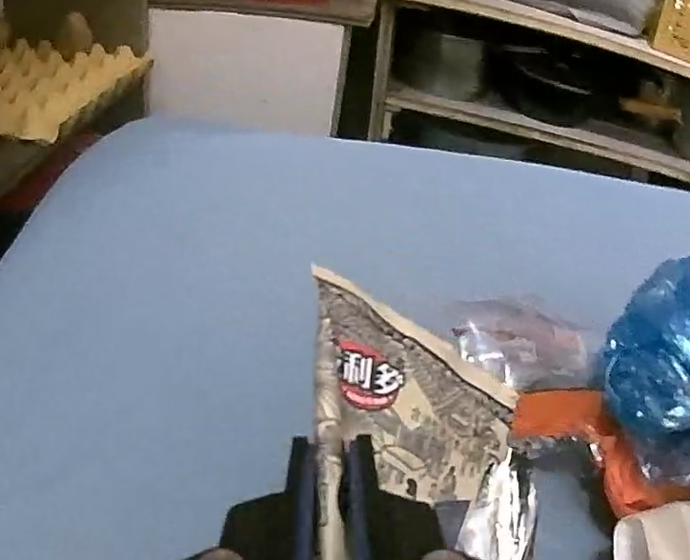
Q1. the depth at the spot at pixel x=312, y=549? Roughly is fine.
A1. Roughly 0.09 m.

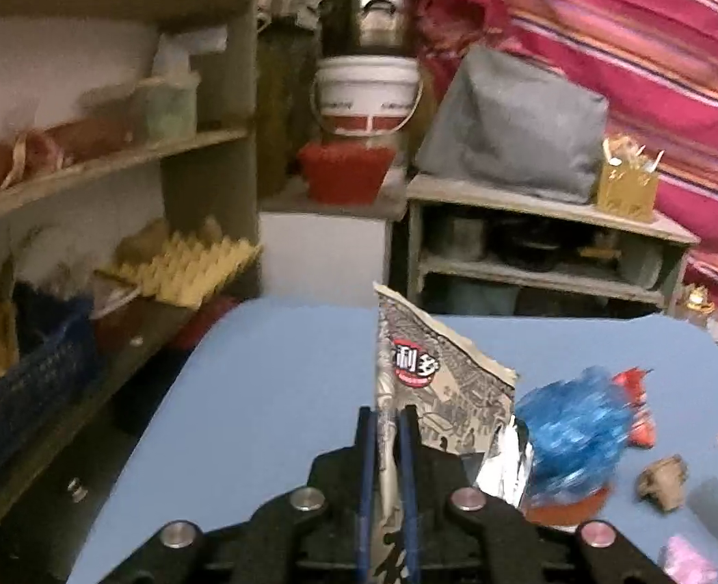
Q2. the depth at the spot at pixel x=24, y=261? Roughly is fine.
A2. Roughly 0.54 m.

